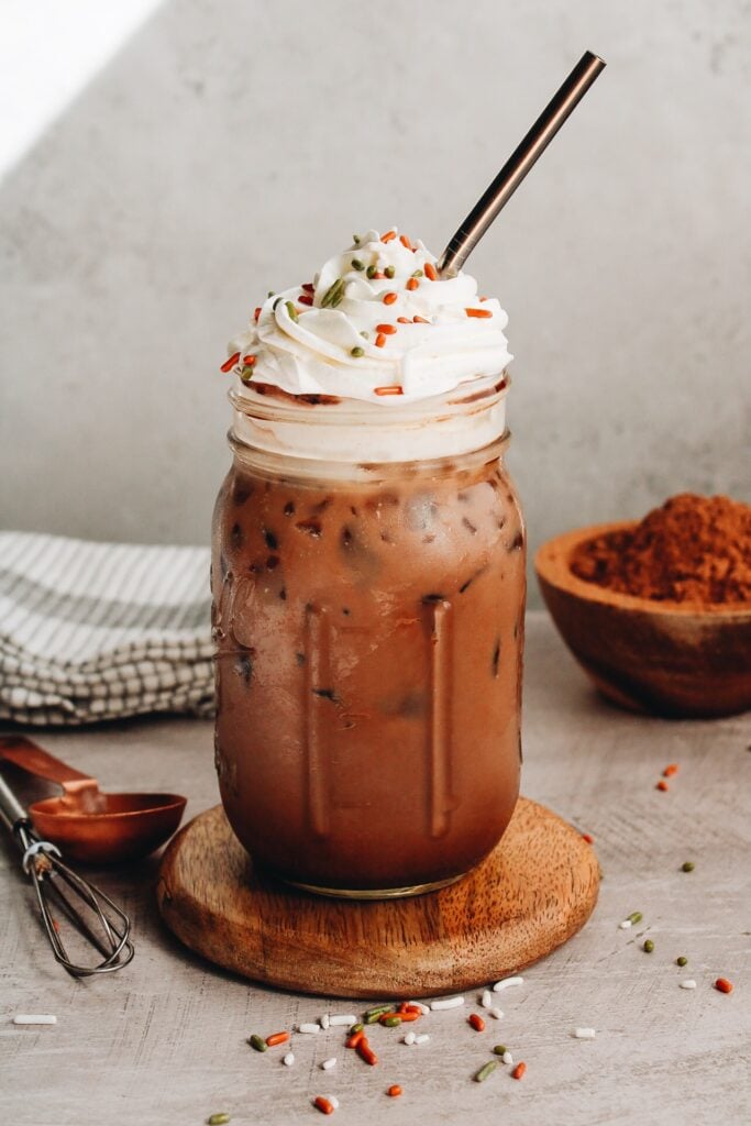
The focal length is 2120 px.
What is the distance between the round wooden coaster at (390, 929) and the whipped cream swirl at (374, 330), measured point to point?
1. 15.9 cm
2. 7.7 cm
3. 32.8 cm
1
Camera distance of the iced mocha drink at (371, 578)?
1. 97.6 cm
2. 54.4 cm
2
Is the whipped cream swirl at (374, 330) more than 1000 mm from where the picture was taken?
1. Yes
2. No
2
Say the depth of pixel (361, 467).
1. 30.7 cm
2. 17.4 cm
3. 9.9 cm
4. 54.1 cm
4
